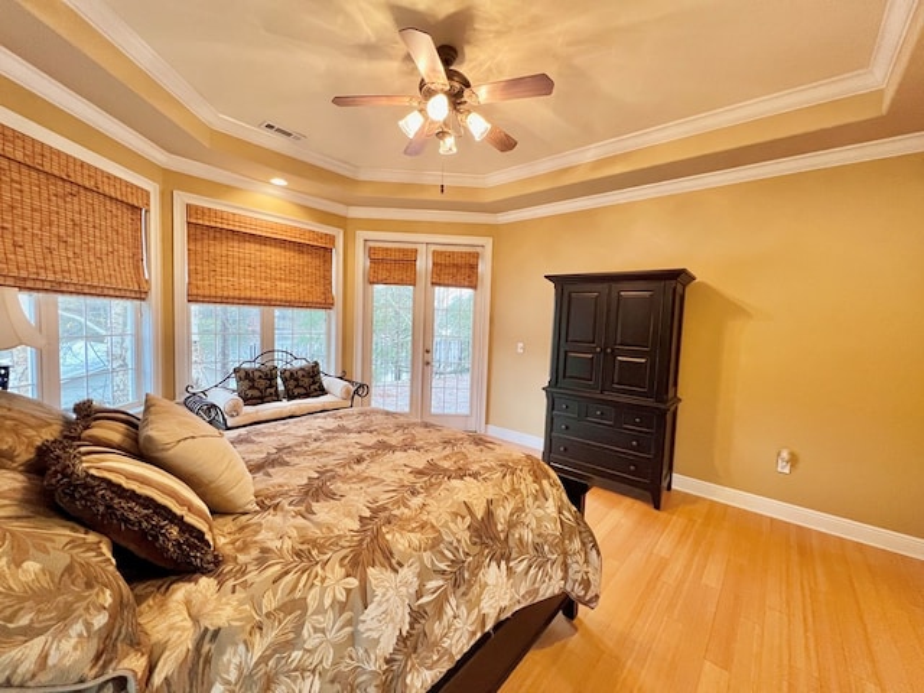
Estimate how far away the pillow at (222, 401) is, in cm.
318.2
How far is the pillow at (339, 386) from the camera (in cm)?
389.5
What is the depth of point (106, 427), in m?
1.33
